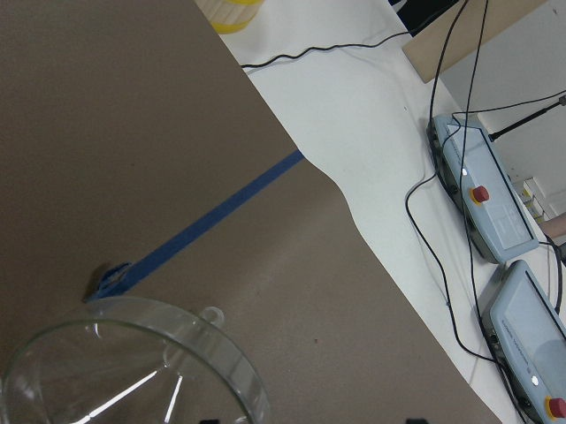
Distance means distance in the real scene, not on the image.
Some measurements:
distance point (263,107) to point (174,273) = 17.7 centimeters
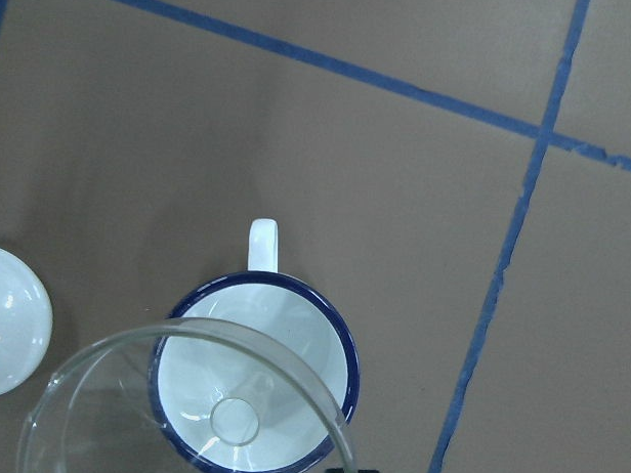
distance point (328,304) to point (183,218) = 14.6 centimeters
